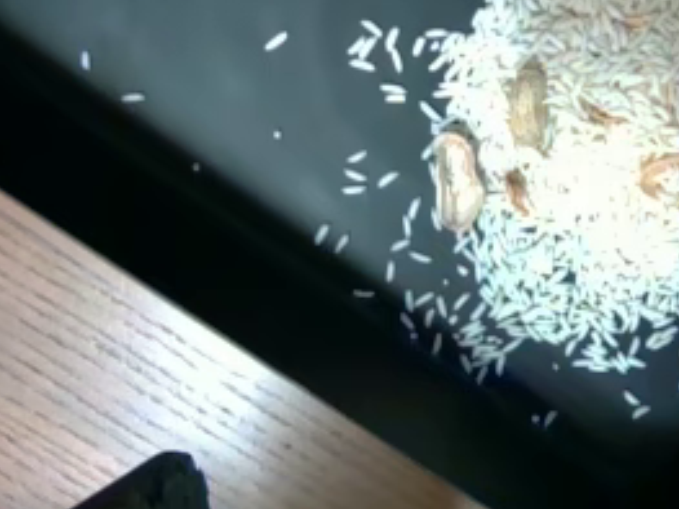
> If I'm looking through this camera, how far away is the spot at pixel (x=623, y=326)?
Its depth is about 238mm.
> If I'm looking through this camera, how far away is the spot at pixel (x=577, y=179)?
Its depth is about 222mm.
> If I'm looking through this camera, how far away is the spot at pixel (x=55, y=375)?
Its depth is about 277mm.
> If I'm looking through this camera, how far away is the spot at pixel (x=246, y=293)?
Its depth is about 230mm.
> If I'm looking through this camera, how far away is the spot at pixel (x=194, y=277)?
Its depth is about 223mm.
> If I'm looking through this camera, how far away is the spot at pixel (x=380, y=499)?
Its depth is about 276mm.
